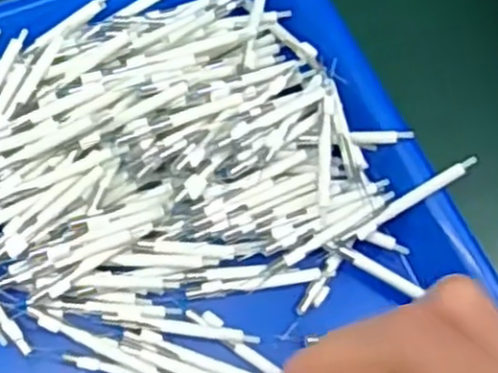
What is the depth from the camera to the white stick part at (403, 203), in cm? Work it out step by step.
Edges: (353, 235), (476, 156)
Real span across the line of sight ≈ 5.8 cm
Span in the image = √((476 − 353)² + (235 − 156)²) = 146 px
Focal length ≈ 760 px
Distance = focal length × real span / span in the image = 760 × 5.8 / 146 = 30.2 cm
